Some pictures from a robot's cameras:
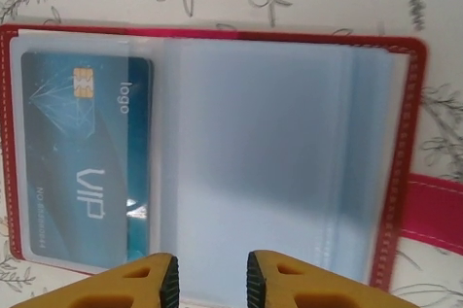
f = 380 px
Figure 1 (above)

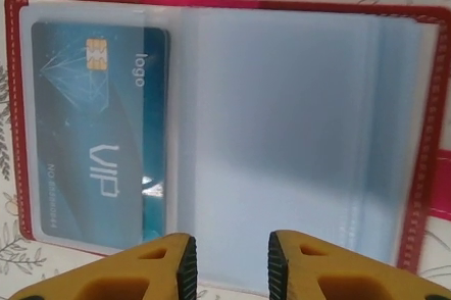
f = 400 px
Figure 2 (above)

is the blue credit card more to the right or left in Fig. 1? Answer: Left.
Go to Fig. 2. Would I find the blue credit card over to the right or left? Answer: Left.
